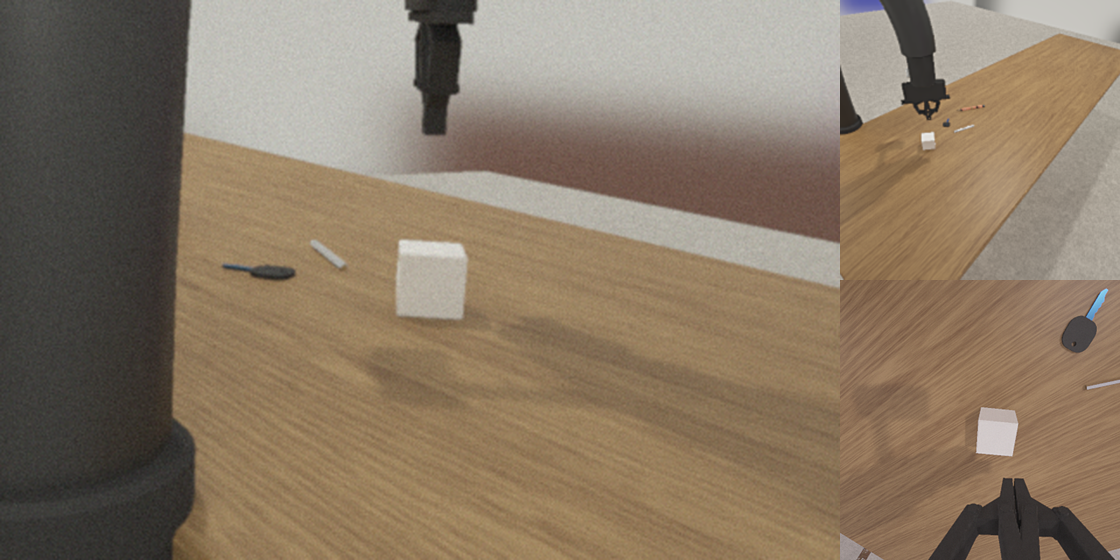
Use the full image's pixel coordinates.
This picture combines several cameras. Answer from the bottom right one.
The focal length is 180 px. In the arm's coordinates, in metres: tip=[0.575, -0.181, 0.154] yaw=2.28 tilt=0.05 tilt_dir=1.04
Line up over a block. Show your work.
Block: pixel (996, 431)
Spot straight below the gripper: (1007, 437)
Error right in the image ~ -0.010 m
Error up in the image ~ 0.006 m
Image right, in the arm's axes = (cos(yaw), sin(yaw)) = (cos(2.28), sin(2.28)) = (-0.651, 0.759)
Image up, in the arm's axes = (-sin(yaw), cos(yaw)) = (-0.759, -0.651)
Move = error right * image right + error up * image up = -0.010 * (-0.651, 0.759) + 0.006 * (-0.759, -0.651) = (0.002, -0.011) m
Target = tip + move = (0.575, -0.181) + (0.002, -0.011) = (0.577, -0.192) m
Length of the move = sqrt(0.002**2 + (-0.011)**2) = 0.011 m
Lined up already (within 0.02 m)? 0.011 < 0.02, so yes
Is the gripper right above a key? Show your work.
Key: pixel (1083, 328)
Spot straight below the gripper: (1007, 437)
Error right in the image ~ 0.061 m
Error up in the image ~ 0.086 m
Image right, in the arm's axes = (cos(yaw), sin(yaw)) = (cos(2.28), sin(2.28)) = (-0.651, 0.759)
Image up, in the arm's axes = (-sin(yaw), cos(yaw)) = (-0.759, -0.651)
Move = error right * image right + error up * image up = 0.061 * (-0.651, 0.759) + 0.086 * (-0.759, -0.651) = (-0.105, -0.010) m
Target = tip + move = (0.575, -0.181) + (-0.105, -0.010) = (0.470, -0.191) m
Length of the move = sqrt((-0.105)**2 + (-0.010)**2) = 0.105 m
Lined up (within 0.02 m)? 0.105 >= 0.02, so no
